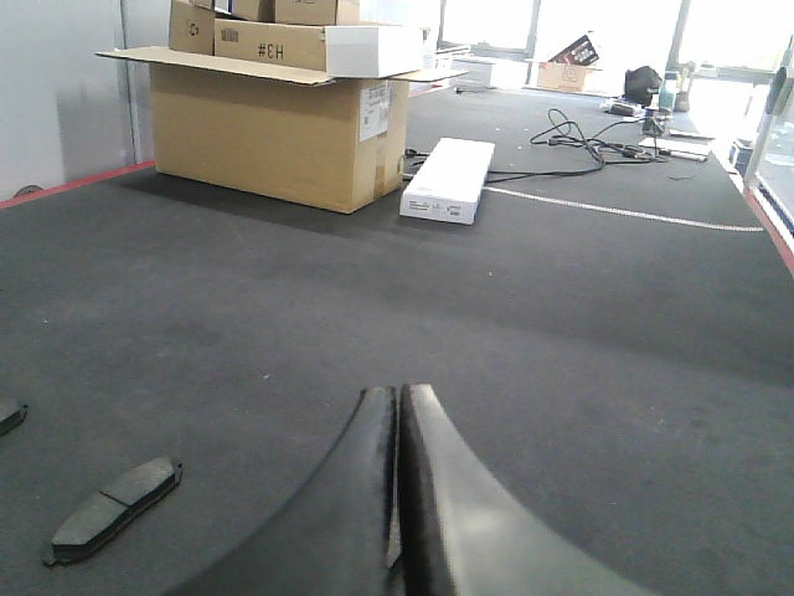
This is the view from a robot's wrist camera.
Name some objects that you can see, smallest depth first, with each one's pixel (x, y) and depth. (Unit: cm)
1. dark gray plastic object: [99, 518]; 44.2 cm
2. white cardboard box: [359, 51]; 97.1 cm
3. small brown cardboard box: [285, 45]; 110.7 cm
4. large brown cardboard box: [308, 137]; 111.8 cm
5. small brown cardboard box: [191, 26]; 119.0 cm
6. long white box: [448, 186]; 119.5 cm
7. black cable: [563, 132]; 216.0 cm

